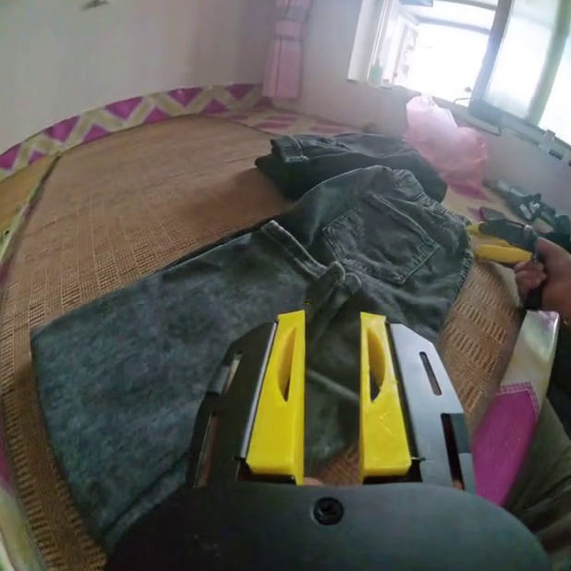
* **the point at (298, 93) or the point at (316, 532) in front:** point at (316, 532)
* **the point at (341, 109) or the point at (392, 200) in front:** point at (392, 200)
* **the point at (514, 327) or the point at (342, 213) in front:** point at (514, 327)
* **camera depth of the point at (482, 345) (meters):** 0.277
